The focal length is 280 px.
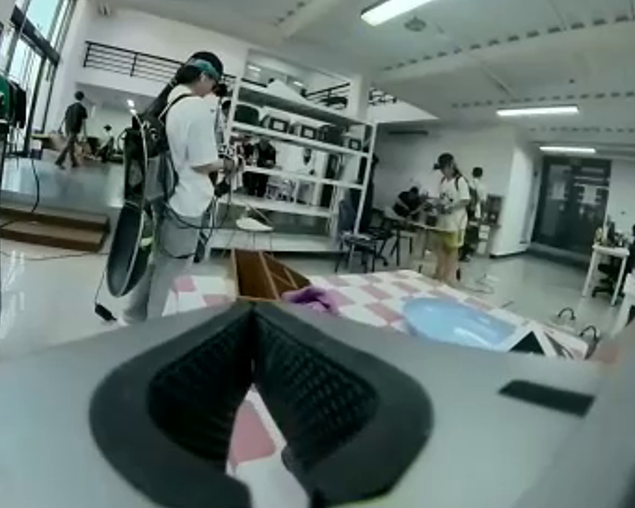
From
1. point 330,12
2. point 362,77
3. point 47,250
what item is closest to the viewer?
point 47,250

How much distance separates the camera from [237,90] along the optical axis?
2340 millimetres

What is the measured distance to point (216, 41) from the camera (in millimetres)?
3692

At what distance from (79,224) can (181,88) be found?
81.37 inches

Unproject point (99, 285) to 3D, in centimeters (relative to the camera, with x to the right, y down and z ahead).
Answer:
(-156.1, 33.4, 174.7)

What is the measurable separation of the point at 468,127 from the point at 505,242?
2.429 m

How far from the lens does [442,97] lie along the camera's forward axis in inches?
175.06

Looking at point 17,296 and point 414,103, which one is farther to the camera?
point 414,103

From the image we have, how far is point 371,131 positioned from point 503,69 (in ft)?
6.592

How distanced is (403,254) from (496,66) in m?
3.019

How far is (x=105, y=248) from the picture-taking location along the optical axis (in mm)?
2244

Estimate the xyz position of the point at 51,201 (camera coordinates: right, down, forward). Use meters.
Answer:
(-2.869, -0.374, 2.209)

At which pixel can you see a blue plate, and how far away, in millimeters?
(459, 320), 676 millimeters

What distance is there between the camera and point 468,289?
381.5 centimetres

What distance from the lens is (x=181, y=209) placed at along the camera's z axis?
3.898 feet

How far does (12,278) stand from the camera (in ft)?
4.302

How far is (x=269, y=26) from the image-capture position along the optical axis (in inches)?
104.19

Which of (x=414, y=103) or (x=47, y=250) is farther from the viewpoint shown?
(x=414, y=103)
